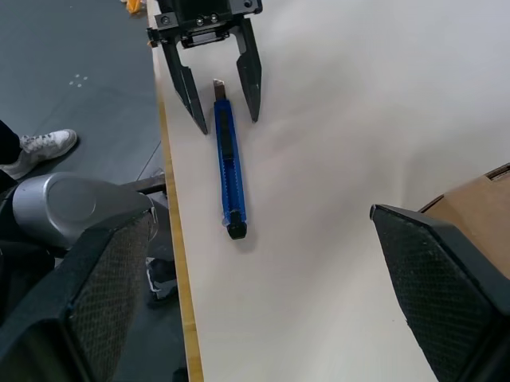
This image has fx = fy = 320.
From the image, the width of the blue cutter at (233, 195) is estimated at 1.4 centimeters.
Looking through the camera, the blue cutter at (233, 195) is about 21.5 centimeters away.
